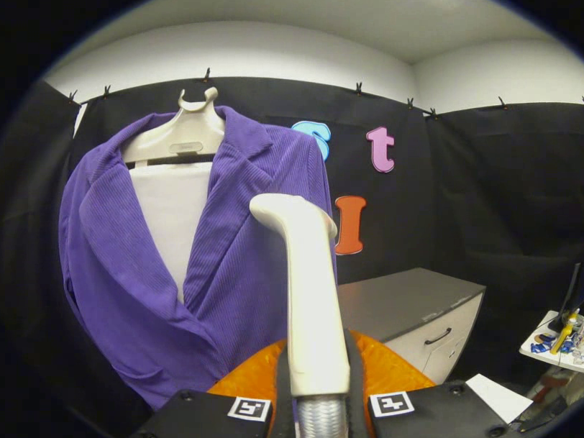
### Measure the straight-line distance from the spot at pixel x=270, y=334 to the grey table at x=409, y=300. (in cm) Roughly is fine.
44

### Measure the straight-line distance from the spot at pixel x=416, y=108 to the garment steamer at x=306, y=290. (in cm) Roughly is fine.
183

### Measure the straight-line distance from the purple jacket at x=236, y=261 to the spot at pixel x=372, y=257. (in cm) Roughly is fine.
106

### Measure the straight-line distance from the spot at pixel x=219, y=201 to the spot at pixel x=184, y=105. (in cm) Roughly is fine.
21

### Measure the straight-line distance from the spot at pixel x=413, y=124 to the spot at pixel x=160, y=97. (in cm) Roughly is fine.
156

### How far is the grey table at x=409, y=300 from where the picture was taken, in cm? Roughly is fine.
55

